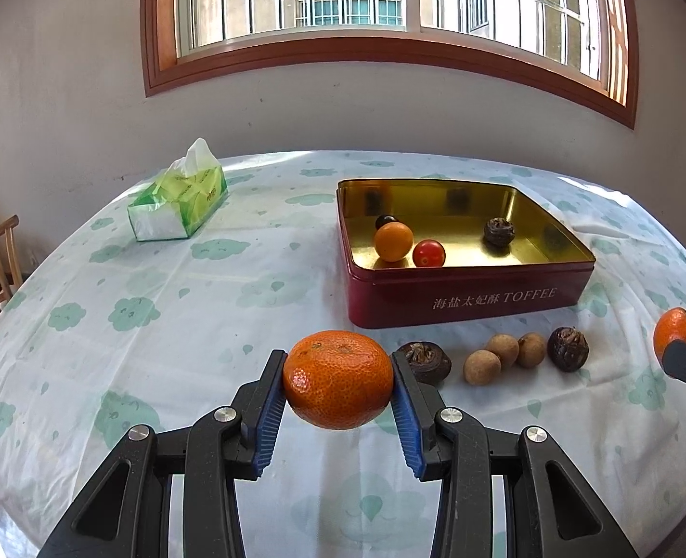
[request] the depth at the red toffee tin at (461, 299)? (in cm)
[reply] It's about 20.3 cm away.
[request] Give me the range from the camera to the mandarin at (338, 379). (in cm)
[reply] That's 9.3 cm.
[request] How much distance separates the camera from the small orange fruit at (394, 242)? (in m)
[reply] Estimated at 0.261 m.
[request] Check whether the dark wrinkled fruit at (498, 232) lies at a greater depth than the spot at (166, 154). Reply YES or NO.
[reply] NO
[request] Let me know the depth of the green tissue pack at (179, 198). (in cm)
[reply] It's 30.8 cm away.
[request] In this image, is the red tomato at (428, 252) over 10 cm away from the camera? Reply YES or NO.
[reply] YES
